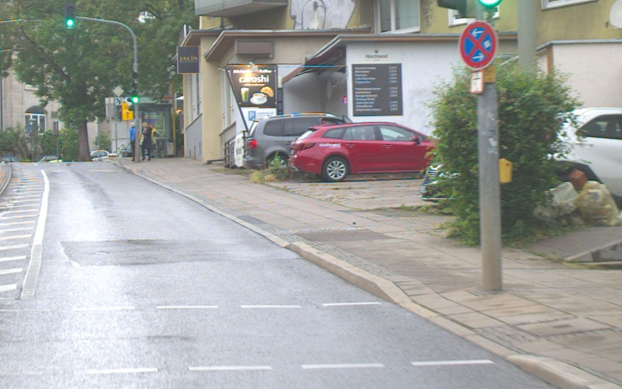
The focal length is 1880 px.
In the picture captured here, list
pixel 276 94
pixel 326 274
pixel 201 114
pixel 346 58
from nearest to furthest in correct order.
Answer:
1. pixel 326 274
2. pixel 276 94
3. pixel 346 58
4. pixel 201 114

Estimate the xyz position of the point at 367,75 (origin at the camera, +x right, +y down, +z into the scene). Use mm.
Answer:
(1672, -3495, 55642)

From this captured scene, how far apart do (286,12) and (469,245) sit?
4662 cm

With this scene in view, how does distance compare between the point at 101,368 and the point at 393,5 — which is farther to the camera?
the point at 393,5

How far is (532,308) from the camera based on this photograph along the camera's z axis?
14531mm

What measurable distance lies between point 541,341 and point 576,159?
943 centimetres

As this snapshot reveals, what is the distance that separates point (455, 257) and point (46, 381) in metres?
9.23

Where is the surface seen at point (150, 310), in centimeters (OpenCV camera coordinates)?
(-133, 95, 1549)

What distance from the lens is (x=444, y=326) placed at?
1394cm

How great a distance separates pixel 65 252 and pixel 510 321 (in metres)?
9.48

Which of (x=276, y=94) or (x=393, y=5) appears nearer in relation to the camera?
(x=276, y=94)

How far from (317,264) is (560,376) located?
9453 mm

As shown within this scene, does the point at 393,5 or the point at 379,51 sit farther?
the point at 393,5

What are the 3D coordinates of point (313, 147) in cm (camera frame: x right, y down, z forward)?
(6, -115, 4619)

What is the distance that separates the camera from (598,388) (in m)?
10.2

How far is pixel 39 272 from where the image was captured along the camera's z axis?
63.2ft

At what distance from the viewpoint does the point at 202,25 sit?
238ft

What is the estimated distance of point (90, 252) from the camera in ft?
73.2

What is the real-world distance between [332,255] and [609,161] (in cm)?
518

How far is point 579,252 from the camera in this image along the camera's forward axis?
20058 millimetres

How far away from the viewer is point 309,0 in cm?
6624

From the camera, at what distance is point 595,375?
416 inches

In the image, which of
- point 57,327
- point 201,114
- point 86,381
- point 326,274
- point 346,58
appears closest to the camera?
point 86,381
